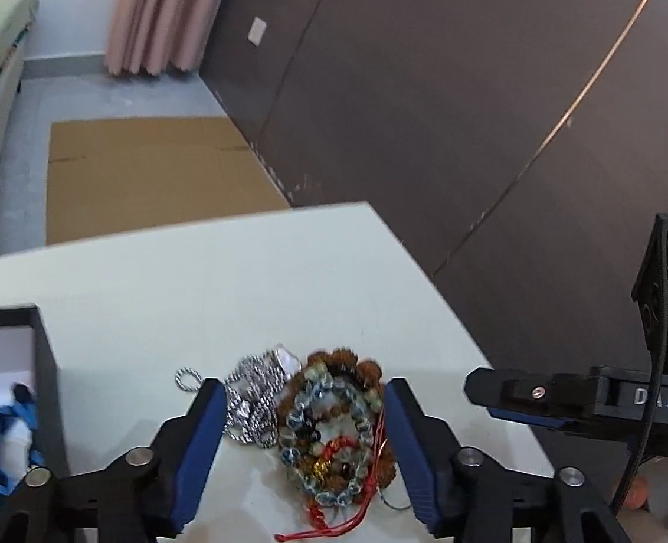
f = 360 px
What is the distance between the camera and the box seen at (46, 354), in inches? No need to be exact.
Its depth is about 5in.
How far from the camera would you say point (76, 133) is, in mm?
Its depth is about 893mm.
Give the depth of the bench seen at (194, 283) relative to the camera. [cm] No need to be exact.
It's about 23cm away.
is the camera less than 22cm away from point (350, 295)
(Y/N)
N
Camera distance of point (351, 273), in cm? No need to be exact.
30cm or so.
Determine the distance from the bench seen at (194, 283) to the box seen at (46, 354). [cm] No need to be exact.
Somewhere around 12cm.
